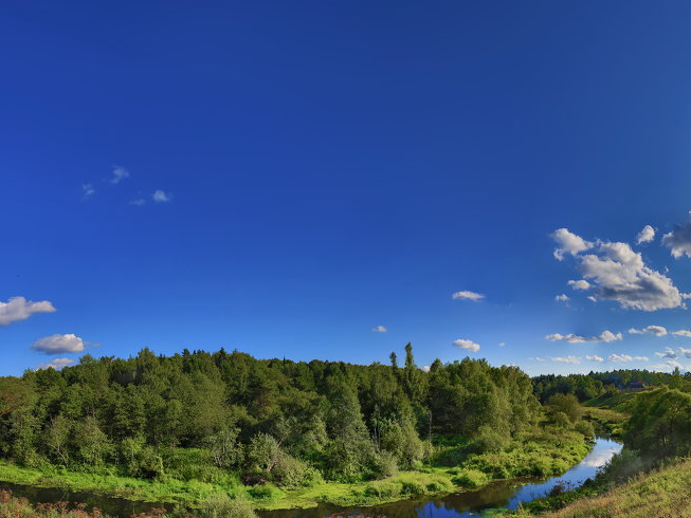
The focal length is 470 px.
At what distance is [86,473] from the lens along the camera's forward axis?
168ft

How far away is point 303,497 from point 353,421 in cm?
1498

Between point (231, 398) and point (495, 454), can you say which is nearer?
point (495, 454)

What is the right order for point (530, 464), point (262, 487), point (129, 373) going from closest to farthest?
point (262, 487) < point (530, 464) < point (129, 373)

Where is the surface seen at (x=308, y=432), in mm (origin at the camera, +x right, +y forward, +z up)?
(-4374, 52386, -19986)

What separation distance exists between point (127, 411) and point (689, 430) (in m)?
58.4

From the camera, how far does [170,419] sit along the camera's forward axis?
186 feet

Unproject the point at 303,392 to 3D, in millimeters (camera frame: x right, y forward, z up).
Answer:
(-6441, 67979, -19948)

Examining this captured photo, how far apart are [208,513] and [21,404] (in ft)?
196

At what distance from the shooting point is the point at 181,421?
186 feet

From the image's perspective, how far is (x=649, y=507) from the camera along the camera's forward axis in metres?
12.8

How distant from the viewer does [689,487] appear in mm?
12973

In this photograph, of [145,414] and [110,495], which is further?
[145,414]

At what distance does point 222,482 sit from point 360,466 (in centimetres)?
1419

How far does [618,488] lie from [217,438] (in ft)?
140

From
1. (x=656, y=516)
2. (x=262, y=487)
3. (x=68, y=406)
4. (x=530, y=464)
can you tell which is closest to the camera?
(x=656, y=516)

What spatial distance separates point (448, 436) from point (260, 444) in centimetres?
3546

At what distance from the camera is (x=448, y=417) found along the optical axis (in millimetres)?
77342

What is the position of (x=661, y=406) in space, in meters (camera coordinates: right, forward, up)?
(27.18, 40.51, -12.90)

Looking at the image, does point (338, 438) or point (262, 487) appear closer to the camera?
point (262, 487)

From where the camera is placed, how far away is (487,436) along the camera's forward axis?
58.8 metres

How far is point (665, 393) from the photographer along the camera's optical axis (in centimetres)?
4292

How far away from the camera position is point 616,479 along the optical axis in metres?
29.7
